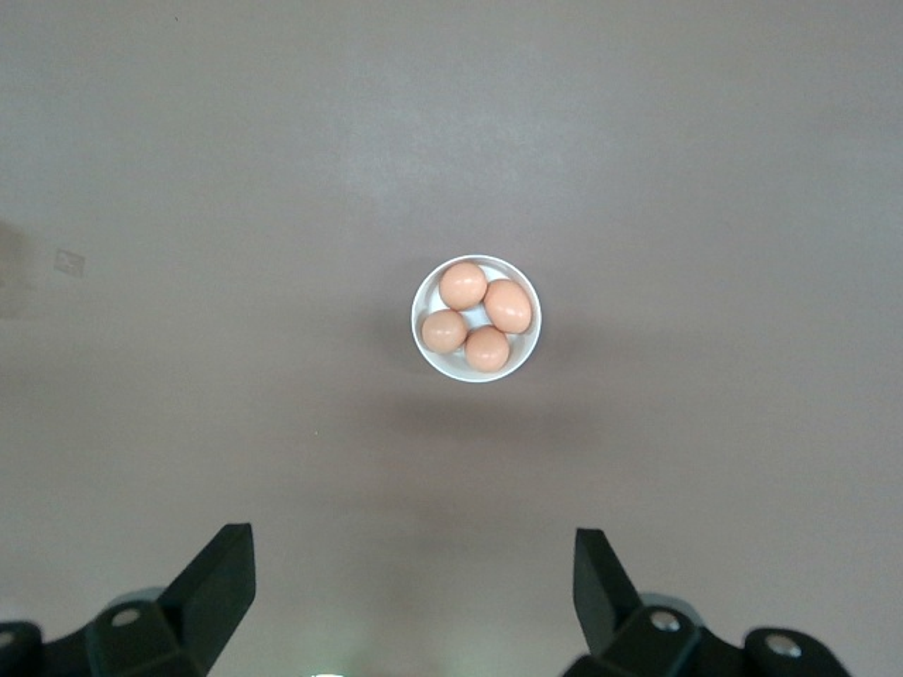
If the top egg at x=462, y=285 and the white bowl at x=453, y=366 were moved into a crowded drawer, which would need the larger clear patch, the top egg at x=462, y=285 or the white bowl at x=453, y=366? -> the white bowl
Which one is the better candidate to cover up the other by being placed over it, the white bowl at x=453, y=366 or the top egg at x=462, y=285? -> the white bowl
